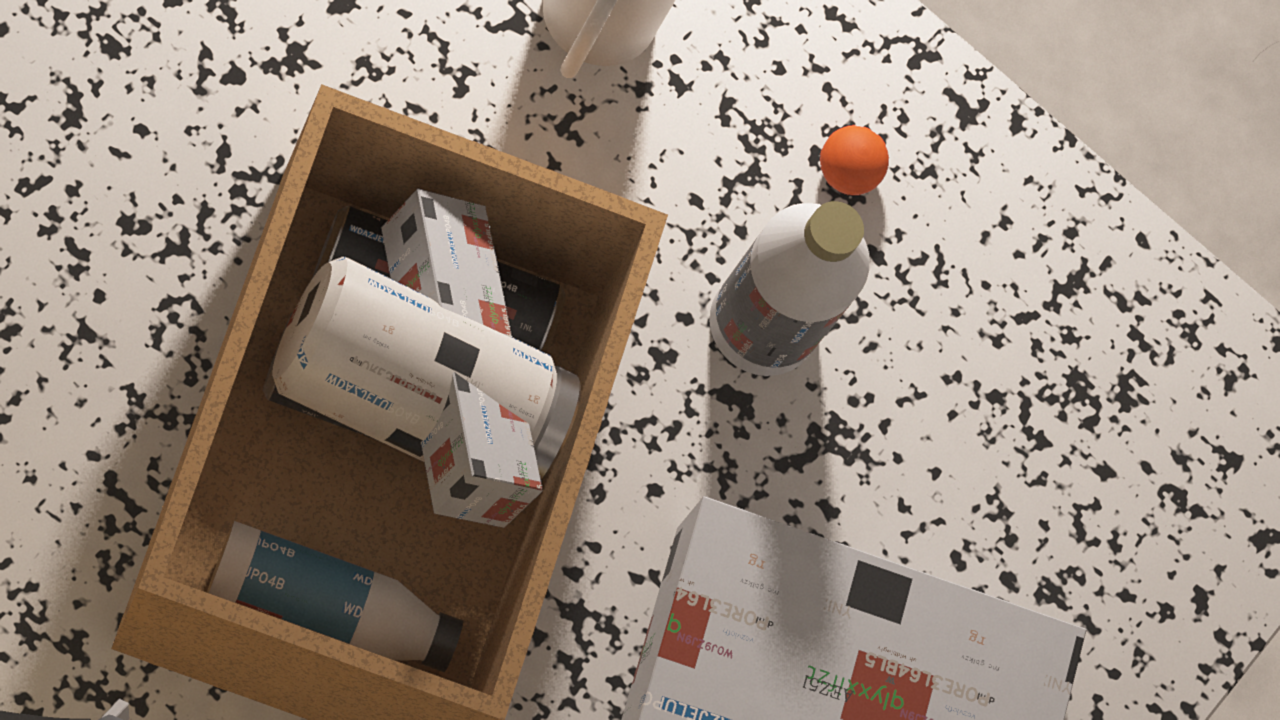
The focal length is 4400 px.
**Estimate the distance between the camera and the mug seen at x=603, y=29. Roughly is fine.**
Approx. 2.5 m.

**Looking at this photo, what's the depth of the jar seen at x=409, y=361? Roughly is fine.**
Approx. 2.3 m.

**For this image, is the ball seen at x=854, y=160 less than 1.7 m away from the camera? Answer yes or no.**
No.

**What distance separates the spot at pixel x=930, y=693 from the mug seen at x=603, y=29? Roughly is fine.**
Approx. 0.4 m.

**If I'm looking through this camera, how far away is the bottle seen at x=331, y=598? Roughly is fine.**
Approx. 2.3 m.

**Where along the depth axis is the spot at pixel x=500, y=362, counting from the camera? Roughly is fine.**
Approx. 2.3 m.

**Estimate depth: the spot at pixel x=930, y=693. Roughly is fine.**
Approx. 2.4 m.

